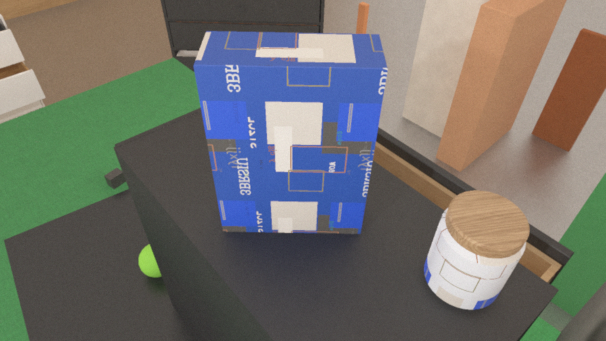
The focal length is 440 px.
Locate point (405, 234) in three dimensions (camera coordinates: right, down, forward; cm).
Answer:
(11.7, 7.3, 50.2)

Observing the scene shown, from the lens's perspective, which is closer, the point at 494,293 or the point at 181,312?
the point at 494,293

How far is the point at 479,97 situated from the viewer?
6.309 feet

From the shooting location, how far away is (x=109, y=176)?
111.9 cm

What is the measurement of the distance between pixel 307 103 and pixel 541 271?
1.190 feet

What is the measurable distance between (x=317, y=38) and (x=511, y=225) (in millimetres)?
237

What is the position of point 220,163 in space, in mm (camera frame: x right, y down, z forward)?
(-80, -7, 428)

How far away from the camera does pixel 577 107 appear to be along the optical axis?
7.169ft

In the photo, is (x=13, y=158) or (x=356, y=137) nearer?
(x=356, y=137)

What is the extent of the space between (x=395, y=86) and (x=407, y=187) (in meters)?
2.323

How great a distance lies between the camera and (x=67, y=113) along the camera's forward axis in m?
1.369

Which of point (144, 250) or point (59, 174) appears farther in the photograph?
point (59, 174)

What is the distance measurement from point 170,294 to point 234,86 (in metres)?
0.599

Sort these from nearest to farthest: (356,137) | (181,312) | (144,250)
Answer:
(356,137)
(181,312)
(144,250)

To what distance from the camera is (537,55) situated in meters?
2.082

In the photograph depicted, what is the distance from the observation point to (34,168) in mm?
1187

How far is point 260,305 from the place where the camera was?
43.6 centimetres

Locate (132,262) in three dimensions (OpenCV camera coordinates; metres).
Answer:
(-0.378, 0.204, 0.975)

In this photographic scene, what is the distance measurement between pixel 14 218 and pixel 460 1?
1.866 m

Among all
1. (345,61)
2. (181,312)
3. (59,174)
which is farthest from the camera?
(59,174)

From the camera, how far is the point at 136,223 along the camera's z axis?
1.055 m

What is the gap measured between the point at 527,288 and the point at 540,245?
87 millimetres

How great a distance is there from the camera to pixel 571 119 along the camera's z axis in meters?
2.235
